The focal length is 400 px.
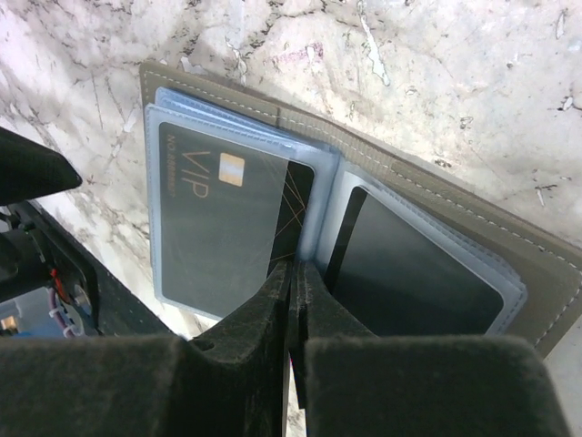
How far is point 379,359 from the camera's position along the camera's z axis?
0.032 meters

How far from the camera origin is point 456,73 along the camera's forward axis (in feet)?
0.313

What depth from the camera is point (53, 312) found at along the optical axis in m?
0.471

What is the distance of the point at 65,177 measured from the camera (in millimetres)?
140

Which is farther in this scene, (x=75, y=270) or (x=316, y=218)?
(x=75, y=270)

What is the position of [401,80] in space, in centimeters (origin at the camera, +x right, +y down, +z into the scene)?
(3.0, -3.8, 10.6)

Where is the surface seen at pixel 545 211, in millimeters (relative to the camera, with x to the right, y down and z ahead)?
(61, -2, 91)

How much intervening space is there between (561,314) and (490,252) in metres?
0.022

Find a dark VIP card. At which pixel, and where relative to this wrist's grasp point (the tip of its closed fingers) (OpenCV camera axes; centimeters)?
(225, 218), offset (-2.6, -1.9, 0.0)

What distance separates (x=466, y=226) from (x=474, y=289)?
0.057 feet

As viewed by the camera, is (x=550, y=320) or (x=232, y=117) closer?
(x=550, y=320)

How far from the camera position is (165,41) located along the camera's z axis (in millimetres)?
173

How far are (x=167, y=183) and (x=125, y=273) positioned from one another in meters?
0.167

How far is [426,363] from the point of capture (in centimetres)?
3.2

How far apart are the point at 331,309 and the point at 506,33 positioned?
0.246ft

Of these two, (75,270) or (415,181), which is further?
(75,270)

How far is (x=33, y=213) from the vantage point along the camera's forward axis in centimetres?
40.2

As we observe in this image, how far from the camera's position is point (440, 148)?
0.104m
